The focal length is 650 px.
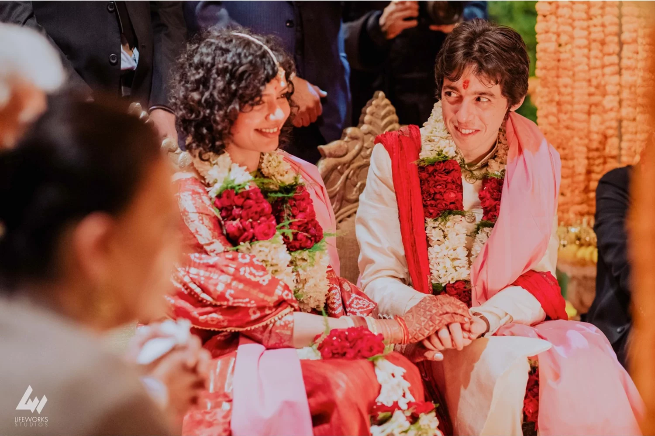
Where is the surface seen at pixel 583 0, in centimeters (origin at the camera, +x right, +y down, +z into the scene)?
(116, -98, 294)

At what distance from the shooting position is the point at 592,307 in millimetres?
3133

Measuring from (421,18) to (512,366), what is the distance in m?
1.65

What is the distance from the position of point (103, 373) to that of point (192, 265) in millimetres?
699

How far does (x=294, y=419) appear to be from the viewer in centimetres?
177

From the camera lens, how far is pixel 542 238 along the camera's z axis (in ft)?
7.66

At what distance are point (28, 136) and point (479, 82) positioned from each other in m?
1.48

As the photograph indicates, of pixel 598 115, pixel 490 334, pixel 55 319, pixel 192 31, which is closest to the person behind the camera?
pixel 55 319

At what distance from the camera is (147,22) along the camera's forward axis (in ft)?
8.39

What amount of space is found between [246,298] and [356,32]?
1.54 meters

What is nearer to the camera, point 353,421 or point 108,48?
point 353,421

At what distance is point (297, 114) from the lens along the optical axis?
2.60 m

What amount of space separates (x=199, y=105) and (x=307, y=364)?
84cm

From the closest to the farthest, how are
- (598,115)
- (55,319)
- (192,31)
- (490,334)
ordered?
1. (55,319)
2. (490,334)
3. (192,31)
4. (598,115)

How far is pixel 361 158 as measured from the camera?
9.30 feet

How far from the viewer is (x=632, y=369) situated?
2.74 meters

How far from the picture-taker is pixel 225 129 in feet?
6.46

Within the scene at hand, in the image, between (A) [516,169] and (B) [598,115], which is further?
(B) [598,115]

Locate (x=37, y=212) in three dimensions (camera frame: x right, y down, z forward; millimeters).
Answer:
(-654, -11, 1467)

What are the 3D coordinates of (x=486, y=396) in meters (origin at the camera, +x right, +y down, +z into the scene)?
(0.49, 0.56, 2.03)

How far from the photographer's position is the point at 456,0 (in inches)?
114

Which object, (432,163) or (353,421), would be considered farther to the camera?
(432,163)

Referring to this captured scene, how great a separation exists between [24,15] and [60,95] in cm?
53
